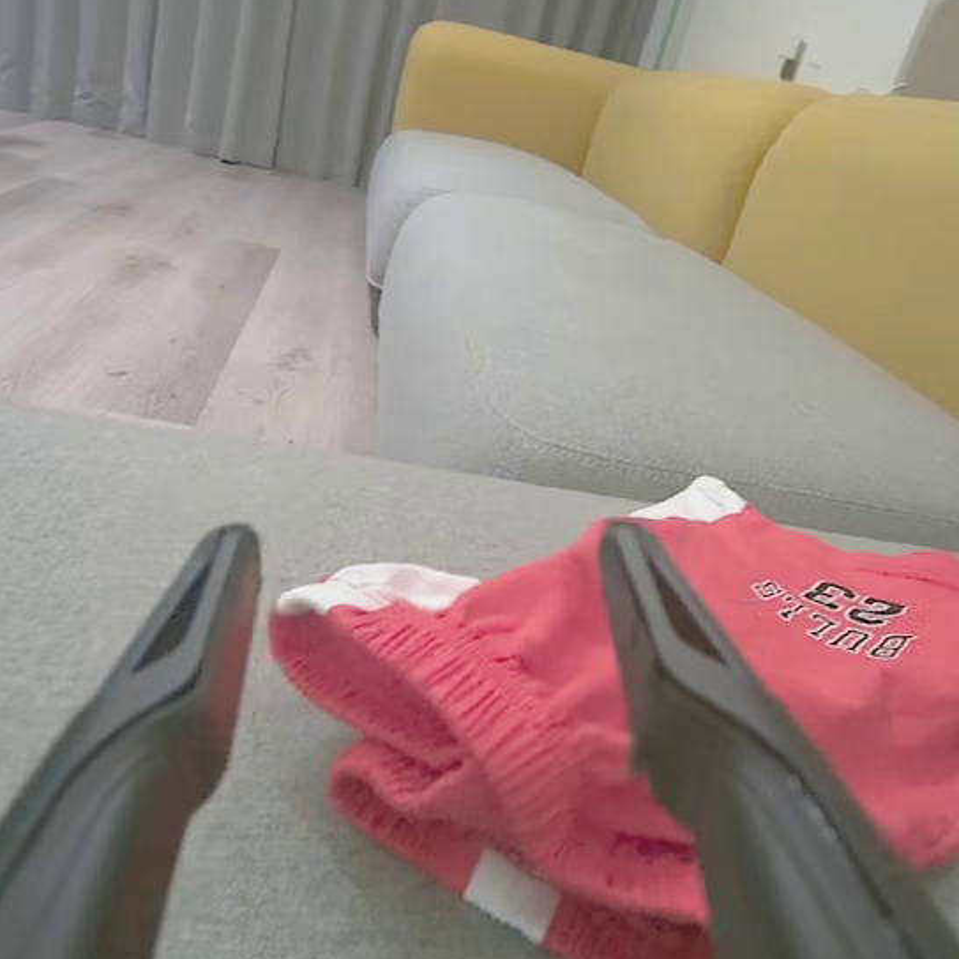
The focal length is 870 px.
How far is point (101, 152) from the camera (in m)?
2.941
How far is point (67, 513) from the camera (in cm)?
31.8
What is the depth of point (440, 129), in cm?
268.2
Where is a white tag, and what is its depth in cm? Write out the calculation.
Position in the image: (504, 891)
Endpoints: (474, 872), (550, 919)
Apparent size = √((550 − 474)² + (919 − 872)²) = 89 px
Real size ≈ 2.0 cm
Depth = focal length × real size / apparent size = 870 × 2.0 / 89 = 19.6 cm
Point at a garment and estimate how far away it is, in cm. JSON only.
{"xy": [465, 666], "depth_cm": 18.6}
